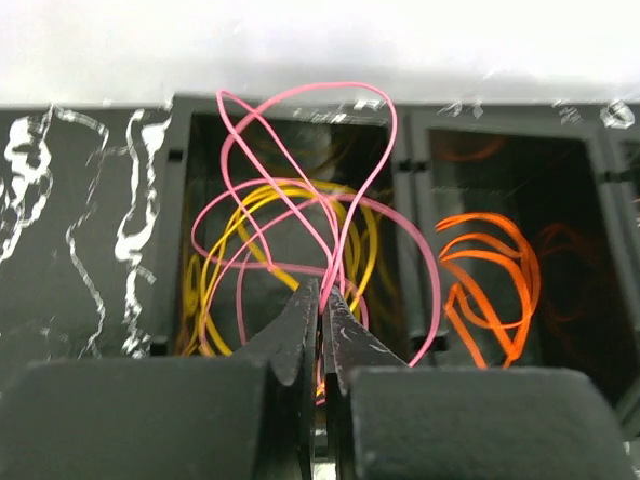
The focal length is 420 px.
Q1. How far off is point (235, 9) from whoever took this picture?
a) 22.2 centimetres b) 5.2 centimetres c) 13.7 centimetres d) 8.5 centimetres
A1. a)

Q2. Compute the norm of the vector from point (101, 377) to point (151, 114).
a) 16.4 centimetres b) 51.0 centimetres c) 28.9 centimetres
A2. c)

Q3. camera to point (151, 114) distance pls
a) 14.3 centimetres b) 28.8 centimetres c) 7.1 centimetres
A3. b)

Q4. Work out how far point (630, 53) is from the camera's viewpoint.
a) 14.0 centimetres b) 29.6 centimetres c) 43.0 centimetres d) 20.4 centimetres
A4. b)

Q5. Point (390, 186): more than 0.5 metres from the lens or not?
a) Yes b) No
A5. b)

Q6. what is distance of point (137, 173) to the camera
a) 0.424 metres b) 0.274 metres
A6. b)

